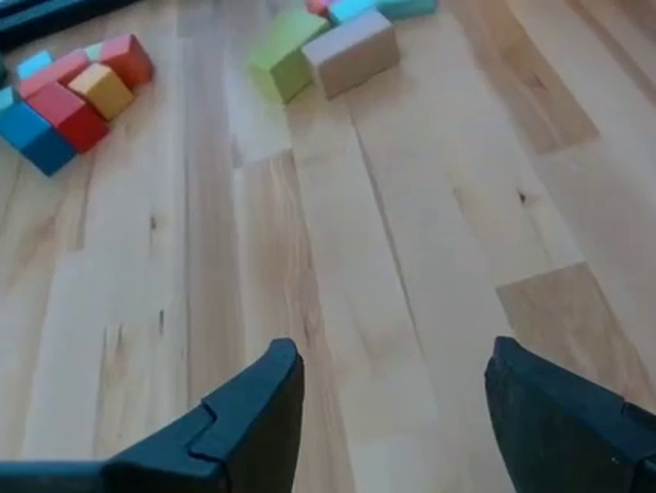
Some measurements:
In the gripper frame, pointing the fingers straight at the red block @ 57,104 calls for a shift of 240mm to the left and 53mm up.
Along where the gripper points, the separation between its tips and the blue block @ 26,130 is 294mm.
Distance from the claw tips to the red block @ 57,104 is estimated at 397mm.
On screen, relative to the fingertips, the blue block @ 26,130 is higher.
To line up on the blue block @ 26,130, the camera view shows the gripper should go up.
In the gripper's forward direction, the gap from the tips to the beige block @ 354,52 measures 271mm.
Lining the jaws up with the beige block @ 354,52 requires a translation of 6mm to the left and 86mm up.
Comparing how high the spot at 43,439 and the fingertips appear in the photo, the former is lower.
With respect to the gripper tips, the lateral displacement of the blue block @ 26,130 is 257mm to the left.
